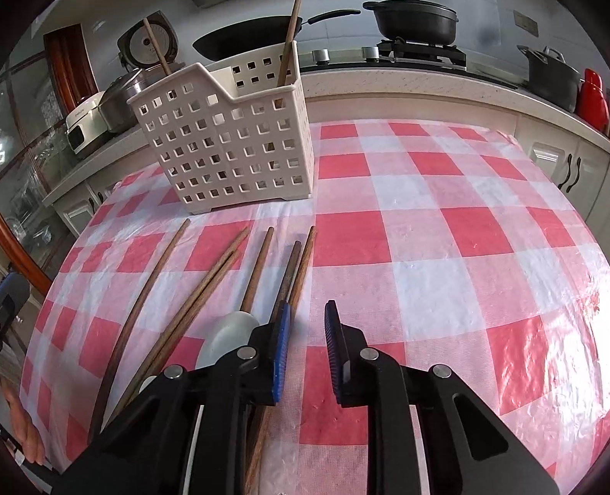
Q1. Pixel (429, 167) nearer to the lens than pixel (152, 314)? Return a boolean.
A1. false

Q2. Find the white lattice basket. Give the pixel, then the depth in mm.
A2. (231, 139), 176 millimetres

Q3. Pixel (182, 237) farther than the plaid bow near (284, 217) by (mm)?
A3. This photo doesn't show any plaid bow.

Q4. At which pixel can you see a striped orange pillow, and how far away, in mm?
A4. The camera can't see the striped orange pillow from here.

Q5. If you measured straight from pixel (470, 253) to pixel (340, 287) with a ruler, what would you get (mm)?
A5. approximately 104 millimetres

